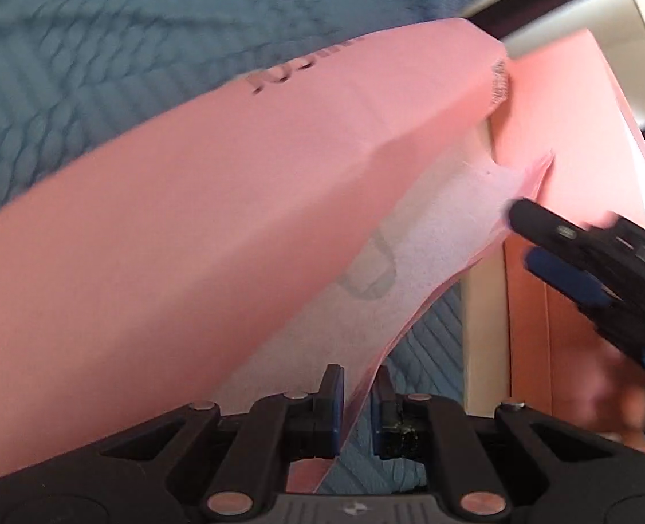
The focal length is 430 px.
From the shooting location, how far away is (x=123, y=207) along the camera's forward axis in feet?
0.46

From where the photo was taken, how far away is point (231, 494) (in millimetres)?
62

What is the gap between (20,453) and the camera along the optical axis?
0.10m

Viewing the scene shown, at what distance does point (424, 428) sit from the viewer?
0.312ft

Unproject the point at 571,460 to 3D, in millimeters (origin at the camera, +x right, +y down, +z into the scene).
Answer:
(49, 39, 71)

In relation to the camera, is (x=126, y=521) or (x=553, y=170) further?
(x=553, y=170)

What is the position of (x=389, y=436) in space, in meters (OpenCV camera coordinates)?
(0.015, 0.041, 0.098)

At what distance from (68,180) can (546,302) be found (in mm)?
310

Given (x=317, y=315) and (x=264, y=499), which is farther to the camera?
(x=317, y=315)

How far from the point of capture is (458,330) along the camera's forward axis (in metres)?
0.28

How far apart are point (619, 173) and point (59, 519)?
0.36m

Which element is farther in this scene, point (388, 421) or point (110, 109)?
point (110, 109)

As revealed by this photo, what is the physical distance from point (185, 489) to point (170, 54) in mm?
178

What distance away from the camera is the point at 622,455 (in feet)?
0.20

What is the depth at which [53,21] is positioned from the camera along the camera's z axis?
141 millimetres

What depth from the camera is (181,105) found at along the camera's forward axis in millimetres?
173

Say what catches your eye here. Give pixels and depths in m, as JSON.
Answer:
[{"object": "blue textured cover", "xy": [43, 31], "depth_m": 0.138}]

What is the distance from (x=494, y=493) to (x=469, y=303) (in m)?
0.24
